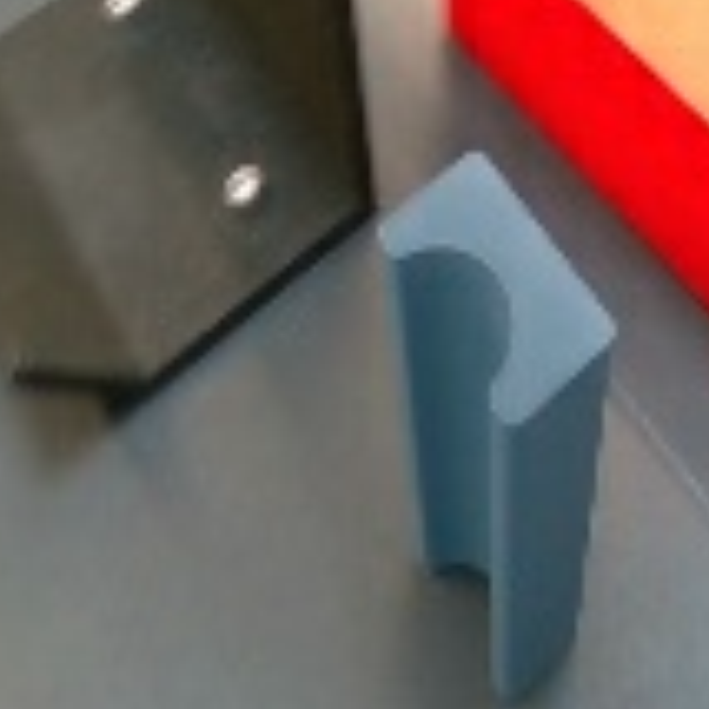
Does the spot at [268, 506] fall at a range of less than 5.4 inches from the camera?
no

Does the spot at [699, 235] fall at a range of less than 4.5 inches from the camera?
no

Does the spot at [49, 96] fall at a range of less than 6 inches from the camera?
no

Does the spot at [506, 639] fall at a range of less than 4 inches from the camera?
no

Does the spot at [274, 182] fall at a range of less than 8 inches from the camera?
no

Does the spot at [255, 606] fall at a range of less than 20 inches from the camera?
yes

